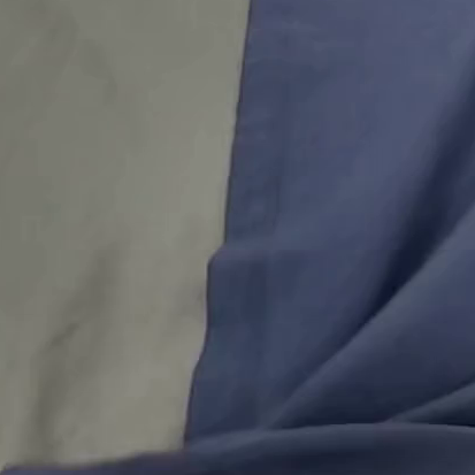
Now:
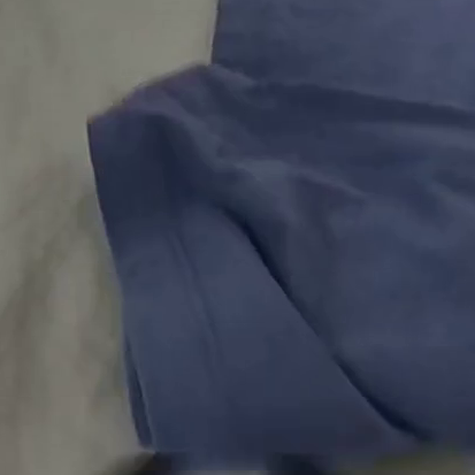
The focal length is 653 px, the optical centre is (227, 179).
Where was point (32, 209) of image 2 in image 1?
[103, 214]
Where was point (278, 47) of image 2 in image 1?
[298, 70]
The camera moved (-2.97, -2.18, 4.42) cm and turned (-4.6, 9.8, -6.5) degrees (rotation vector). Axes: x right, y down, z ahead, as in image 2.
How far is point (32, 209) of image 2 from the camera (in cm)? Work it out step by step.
Match in image 1: (103, 214)
Lens distortion: too large to triangulate
Estimated depth ≈ 18.1 cm
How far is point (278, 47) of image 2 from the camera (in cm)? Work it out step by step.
Match in image 1: (298, 70)
Lens distortion: small
Without the rotation = (298, 70) rotated by (4.6, -9.8, 6.5) degrees = (201, 19)
Disparity in x = 201 − 278 = -77 px
Pixels from centre = 201 − 227 = -26 px
Depth = (focal length × move right − pixels from centre × move ahead) / disparity = (653 × (-2.97) − (-26) × 4.42) / (-77) = (-1939.41 − (-114.92)) / (-77) = -1824.49 / (-77) = 23.7 cm
